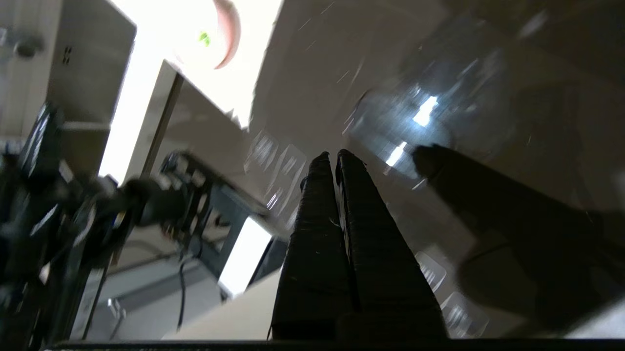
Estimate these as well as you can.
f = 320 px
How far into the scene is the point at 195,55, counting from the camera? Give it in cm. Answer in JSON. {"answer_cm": 54.5}
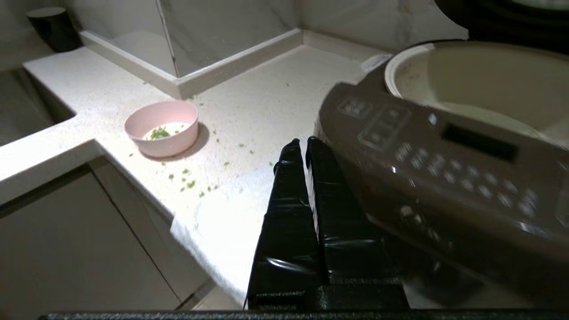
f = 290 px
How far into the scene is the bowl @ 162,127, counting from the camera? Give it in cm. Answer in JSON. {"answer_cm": 52.6}
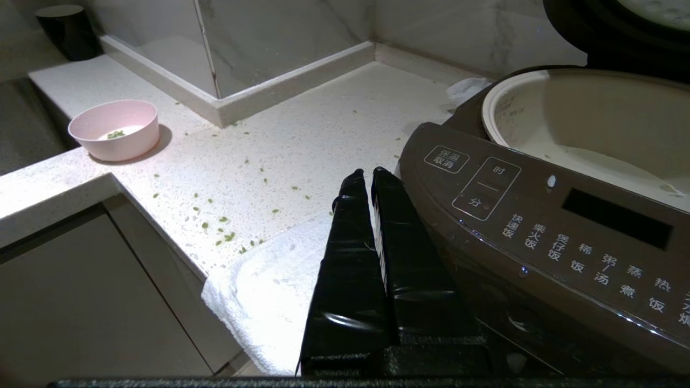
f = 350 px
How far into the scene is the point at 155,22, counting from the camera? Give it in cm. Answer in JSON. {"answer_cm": 58.3}
